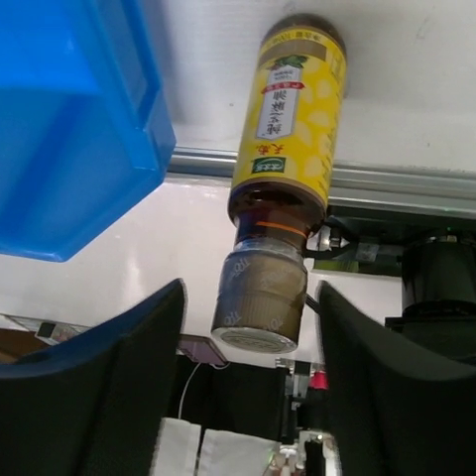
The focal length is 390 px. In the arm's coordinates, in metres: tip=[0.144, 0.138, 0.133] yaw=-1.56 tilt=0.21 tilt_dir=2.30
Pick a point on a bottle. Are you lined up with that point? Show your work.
Bottle: at (279, 197)
Going straight down, the gripper lands at: (250, 287)
Gap right in the picture ≈ 0.007 m
Gap up in the picture ≈ 0.029 m
Picture right, in the arm's axes = (cos(yaw), sin(yaw)) = (cos(-1.56), sin(-1.56)) = (0.011, -1.000)
Picture up, in the arm's axes = (-sin(yaw), cos(yaw)) = (1.000, 0.011)
Move = gap right * picture right + gap up * picture up = 0.007 * (0.011, -1.000) + 0.029 * (1.000, 0.011) = (0.029, -0.007) m
New position = tip + move = (0.144, 0.138) + (0.029, -0.007) = (0.173, 0.131) m
Length of the move = sqrt(0.029^2 + (-0.007)^2) = 0.030 m
Lined up (within 0.02 m)? 0.030 >= 0.02, so no
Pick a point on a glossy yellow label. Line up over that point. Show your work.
Glossy yellow label: at (288, 146)
Going straight down, the gripper lands at: (250, 287)
Gap right in the picture ≈ 0.007 m
Gap up in the picture ≈ 0.034 m
Picture right, in the arm's axes = (cos(yaw), sin(yaw)) = (cos(-1.56), sin(-1.56)) = (0.011, -1.000)
Picture up, in the arm's axes = (-sin(yaw), cos(yaw)) = (1.000, 0.011)
Move = gap right * picture right + gap up * picture up = 0.007 * (0.011, -1.000) + 0.034 * (1.000, 0.011) = (0.034, -0.007) m
New position = tip + move = (0.144, 0.138) + (0.034, -0.007) = (0.178, 0.131) m
Length of the move = sqrt(0.034^2 + (-0.007)^2) = 0.035 m
Already lined up (within 0.02 m)? 0.035 >= 0.02, so no
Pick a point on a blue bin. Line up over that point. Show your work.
Blue bin: at (62, 138)
Going straight down, the gripper lands at: (250, 287)
Gap right in the picture ≈ -0.127 m
Gap up in the picture ≈ -0.024 m, after correcting for the viewing angle (in raw pixels, the point is above the landing spot)
Picture right, in the arm's axes = (cos(yaw), sin(yaw)) = (cos(-1.56), sin(-1.56)) = (0.011, -1.000)
Picture up, in the arm's axes = (-sin(yaw), cos(yaw)) = (1.000, 0.011)
Move = gap right * picture right + gap up * picture up = -0.127 * (0.011, -1.000) + (-0.024) * (1.000, 0.011) = (-0.025, 0.127) m
New position = tip + move = (0.144, 0.138) + (-0.025, 0.127) = (0.119, 0.265) m
Length of the move = sqrt((-0.025)^2 + 0.127^2) = 0.129 m
Already lined up (within 0.02 m)? 0.129 >= 0.02, so no
